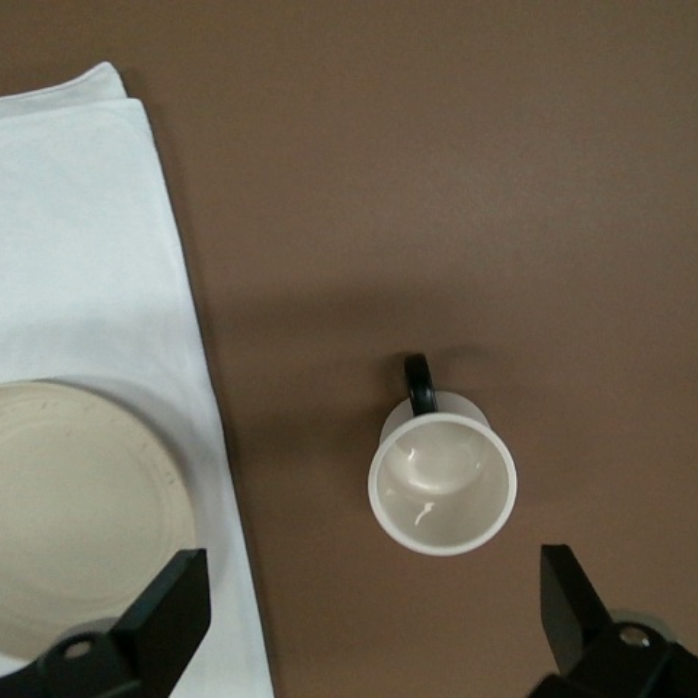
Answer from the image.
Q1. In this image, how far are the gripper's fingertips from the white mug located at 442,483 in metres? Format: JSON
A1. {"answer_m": 0.283}

